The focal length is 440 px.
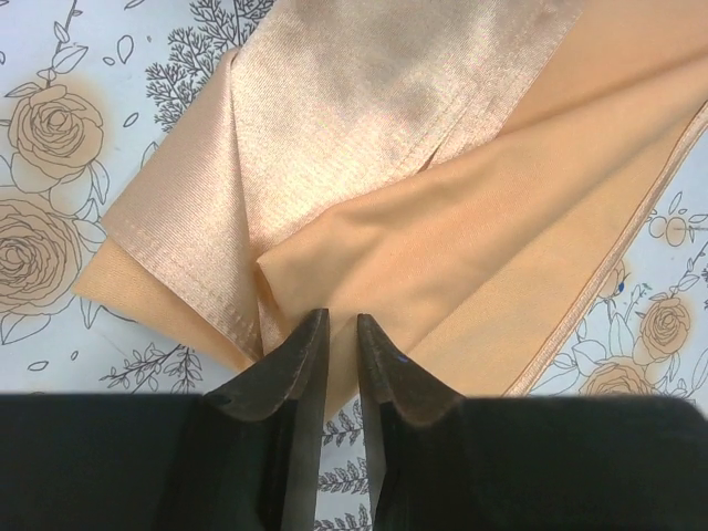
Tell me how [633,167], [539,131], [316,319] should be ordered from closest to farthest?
[316,319] < [539,131] < [633,167]

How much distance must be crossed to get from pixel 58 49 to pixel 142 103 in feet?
0.092

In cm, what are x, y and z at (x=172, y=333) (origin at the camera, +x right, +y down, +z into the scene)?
(-5.8, 2.1, 14.4)

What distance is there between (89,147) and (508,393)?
0.572 ft

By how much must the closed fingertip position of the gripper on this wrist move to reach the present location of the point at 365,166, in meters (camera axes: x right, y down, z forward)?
(0.008, -0.053, 0.000)

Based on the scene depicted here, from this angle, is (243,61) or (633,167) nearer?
(243,61)

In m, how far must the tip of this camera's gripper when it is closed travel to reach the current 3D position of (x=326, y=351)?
0.017

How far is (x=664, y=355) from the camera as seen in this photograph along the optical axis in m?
0.193

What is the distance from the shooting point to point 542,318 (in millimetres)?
175

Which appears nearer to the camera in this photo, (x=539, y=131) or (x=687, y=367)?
(x=539, y=131)

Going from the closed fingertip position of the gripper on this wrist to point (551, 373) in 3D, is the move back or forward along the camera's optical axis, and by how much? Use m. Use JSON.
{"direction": "forward", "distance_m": 0.031}

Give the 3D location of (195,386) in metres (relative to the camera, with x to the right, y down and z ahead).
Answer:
(-0.052, 0.041, 0.150)

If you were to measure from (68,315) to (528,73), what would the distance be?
0.600ft

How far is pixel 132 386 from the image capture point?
0.145 metres

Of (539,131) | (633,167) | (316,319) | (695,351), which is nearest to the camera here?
(316,319)

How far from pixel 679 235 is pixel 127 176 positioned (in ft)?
0.735

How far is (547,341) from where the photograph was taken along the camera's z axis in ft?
0.581

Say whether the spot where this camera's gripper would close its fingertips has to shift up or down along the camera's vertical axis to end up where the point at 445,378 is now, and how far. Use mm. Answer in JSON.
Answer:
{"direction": "down", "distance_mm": 23}

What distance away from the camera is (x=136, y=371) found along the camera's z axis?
0.145 m

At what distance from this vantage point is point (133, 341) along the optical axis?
14.4 cm

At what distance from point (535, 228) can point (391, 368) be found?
0.332ft

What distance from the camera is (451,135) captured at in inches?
6.07

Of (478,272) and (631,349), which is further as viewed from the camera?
(631,349)

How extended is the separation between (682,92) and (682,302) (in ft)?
0.295

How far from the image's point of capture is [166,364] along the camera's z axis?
0.147 metres

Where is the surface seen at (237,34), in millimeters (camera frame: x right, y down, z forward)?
(-36, -78, 143)

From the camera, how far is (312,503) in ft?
0.312
